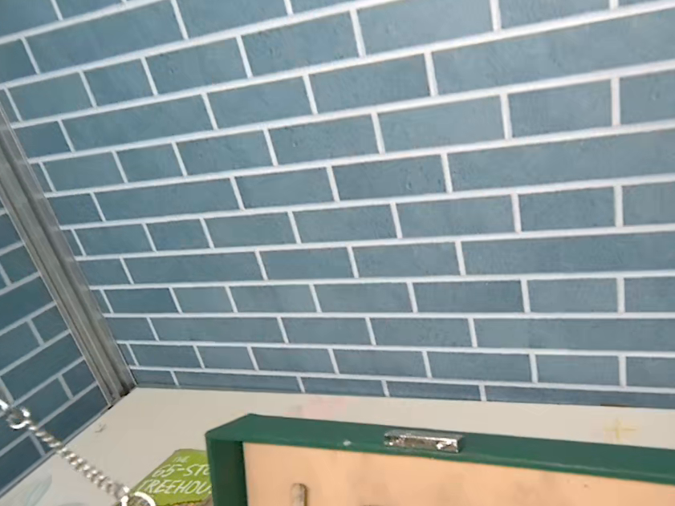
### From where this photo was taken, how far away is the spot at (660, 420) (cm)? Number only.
47.2

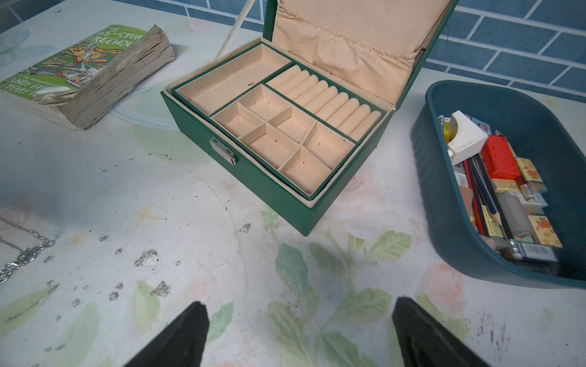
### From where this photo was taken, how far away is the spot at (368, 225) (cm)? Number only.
24.8

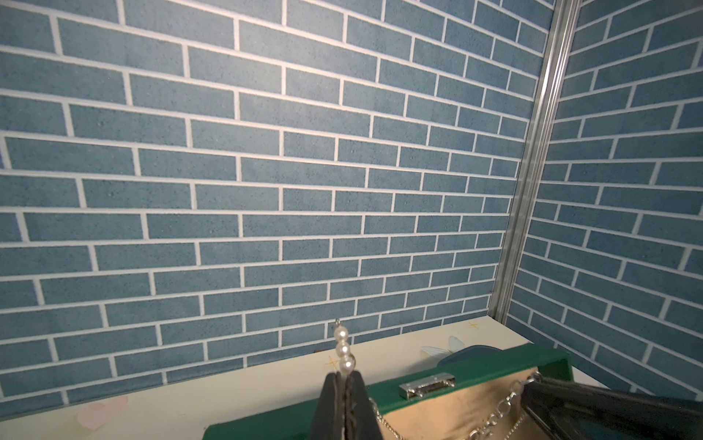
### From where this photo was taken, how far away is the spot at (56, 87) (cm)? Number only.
28.3

